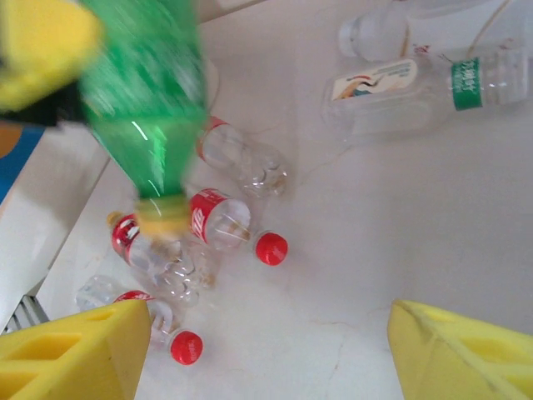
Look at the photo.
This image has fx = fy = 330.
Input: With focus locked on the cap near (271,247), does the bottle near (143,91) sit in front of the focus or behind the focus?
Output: in front of the focus
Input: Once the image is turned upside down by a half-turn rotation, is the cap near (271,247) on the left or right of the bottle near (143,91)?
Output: left
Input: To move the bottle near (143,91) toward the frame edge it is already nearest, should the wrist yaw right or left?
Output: right
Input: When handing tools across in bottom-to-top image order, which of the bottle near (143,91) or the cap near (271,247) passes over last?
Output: the bottle
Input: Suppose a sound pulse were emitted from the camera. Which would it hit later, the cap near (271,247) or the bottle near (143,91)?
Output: the cap
